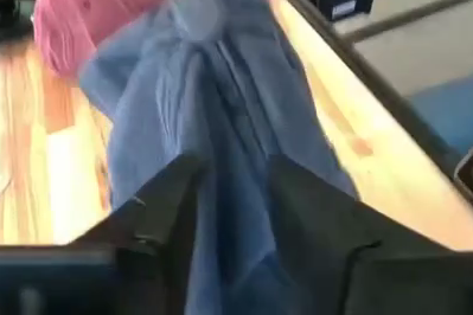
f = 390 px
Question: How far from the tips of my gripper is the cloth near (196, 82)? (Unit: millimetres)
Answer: 29 millimetres

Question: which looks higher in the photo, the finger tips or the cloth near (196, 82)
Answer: the cloth near (196, 82)

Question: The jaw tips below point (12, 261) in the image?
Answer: no

